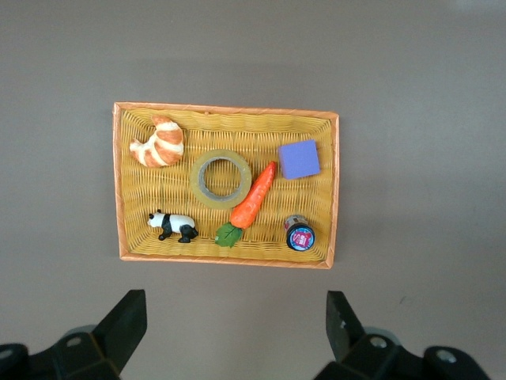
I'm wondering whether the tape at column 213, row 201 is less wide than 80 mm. No
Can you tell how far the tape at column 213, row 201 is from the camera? It's about 22.1 in away.
